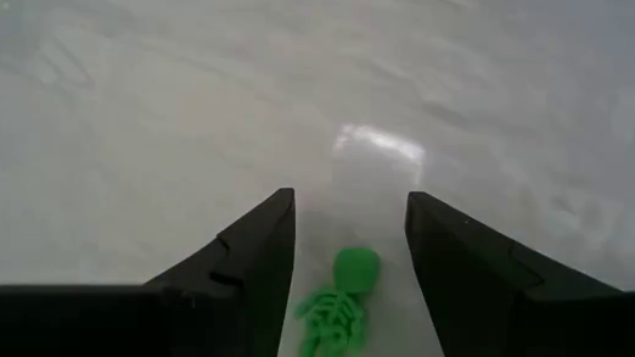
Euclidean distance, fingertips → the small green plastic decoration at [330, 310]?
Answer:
1 in.
